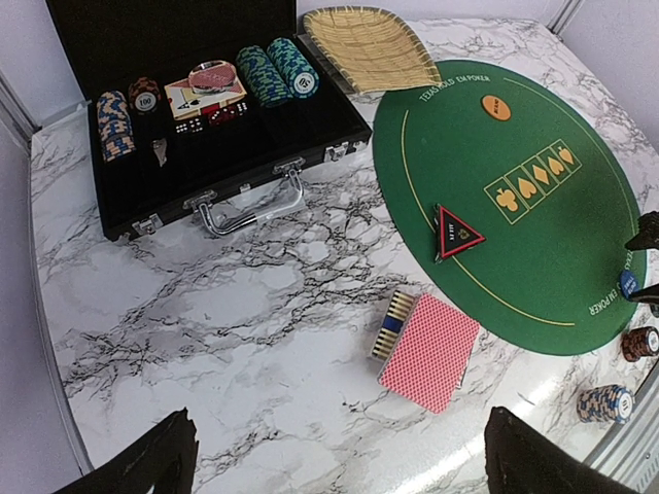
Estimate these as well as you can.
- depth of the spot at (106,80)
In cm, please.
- Approximately 32.4 centimetres
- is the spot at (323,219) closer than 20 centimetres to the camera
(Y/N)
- N
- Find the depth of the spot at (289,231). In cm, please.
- Approximately 34.1 centimetres
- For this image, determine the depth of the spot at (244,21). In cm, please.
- Approximately 36.6 centimetres
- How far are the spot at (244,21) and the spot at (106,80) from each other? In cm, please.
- Approximately 18.9 centimetres
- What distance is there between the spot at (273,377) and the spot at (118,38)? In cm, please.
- Approximately 40.6 centimetres
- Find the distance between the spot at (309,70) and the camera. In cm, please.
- Approximately 38.4 centimetres
